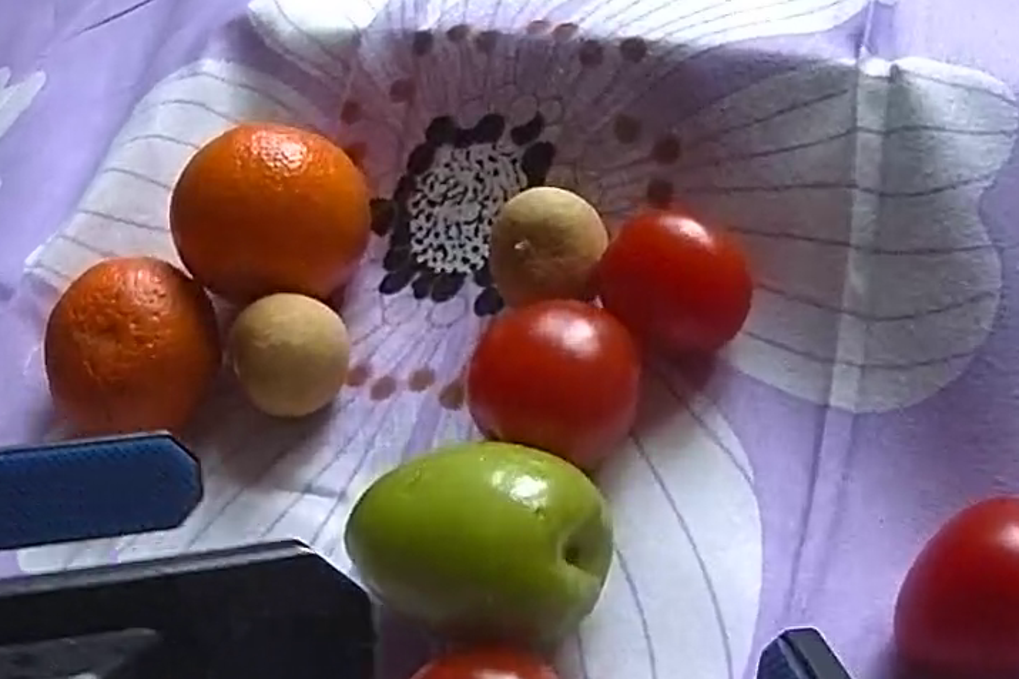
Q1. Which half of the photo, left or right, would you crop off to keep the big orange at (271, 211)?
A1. right

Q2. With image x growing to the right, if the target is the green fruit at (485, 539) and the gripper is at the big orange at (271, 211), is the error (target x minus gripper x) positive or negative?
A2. positive

